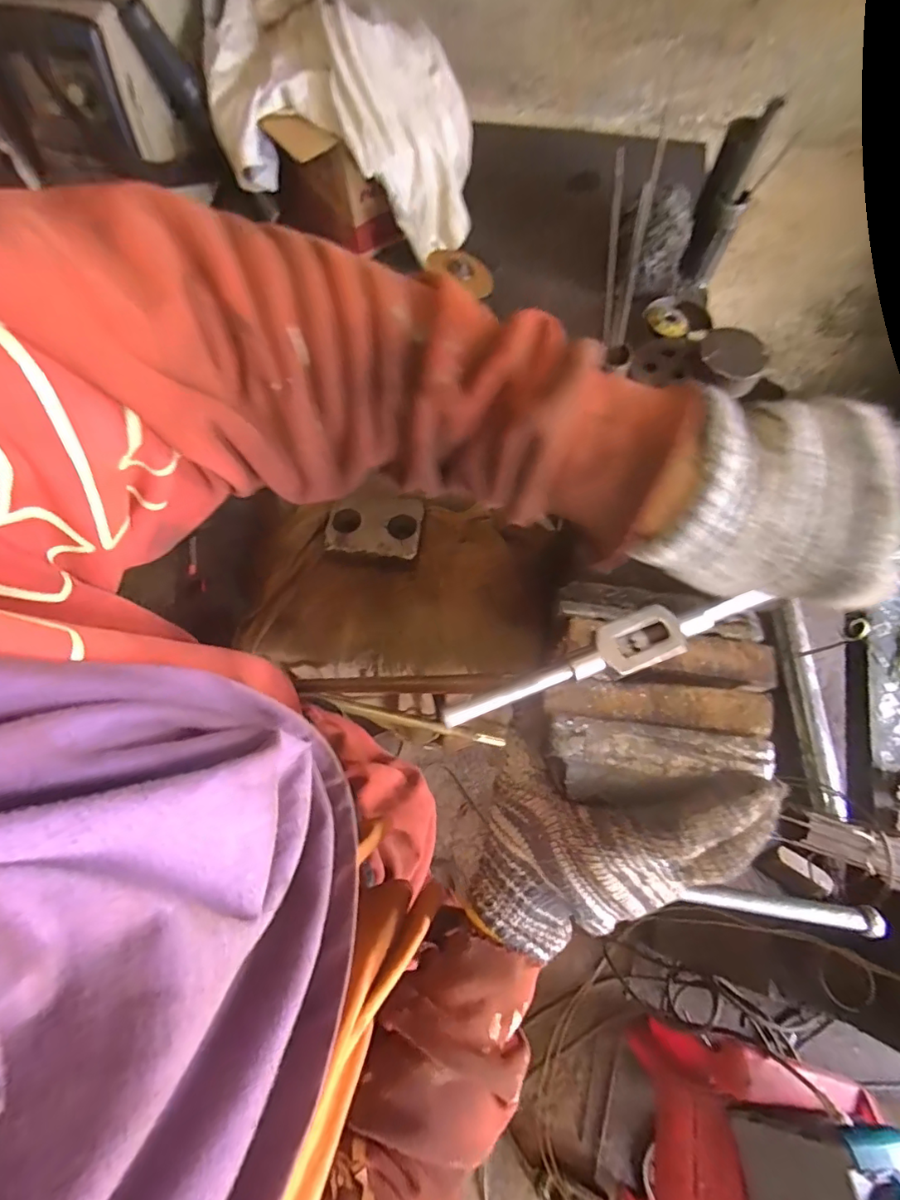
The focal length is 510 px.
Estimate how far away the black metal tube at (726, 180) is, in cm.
61.1
